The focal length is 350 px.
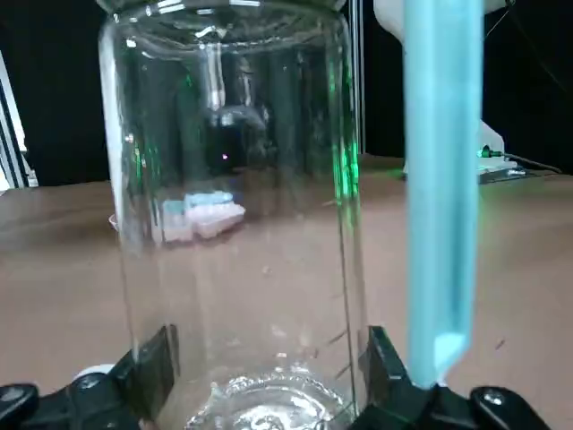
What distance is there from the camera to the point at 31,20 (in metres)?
0.99

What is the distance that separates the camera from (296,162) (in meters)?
0.10

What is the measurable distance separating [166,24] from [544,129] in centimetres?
76.5

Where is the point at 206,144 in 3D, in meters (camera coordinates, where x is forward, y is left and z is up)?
(0.096, 0.023, 0.021)

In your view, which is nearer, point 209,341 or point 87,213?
point 209,341

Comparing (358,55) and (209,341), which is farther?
(358,55)

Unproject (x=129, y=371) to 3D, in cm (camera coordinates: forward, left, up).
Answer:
(10.8, 5.0, -4.7)

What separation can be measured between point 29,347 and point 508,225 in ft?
1.47

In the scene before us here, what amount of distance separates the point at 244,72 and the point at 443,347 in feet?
0.31

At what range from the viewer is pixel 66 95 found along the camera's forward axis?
1051 mm

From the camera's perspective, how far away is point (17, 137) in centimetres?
104.3

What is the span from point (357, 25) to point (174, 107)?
4.416ft

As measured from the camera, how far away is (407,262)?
0.982 ft

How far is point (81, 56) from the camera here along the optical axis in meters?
1.04

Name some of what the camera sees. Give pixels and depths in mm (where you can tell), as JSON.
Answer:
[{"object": "light-blue strip", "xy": [439, 179], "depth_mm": 90}, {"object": "clear glass jar", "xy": [234, 206]}]

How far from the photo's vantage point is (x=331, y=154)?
10.6cm

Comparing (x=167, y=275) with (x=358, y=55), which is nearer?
(x=167, y=275)

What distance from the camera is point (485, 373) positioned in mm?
167
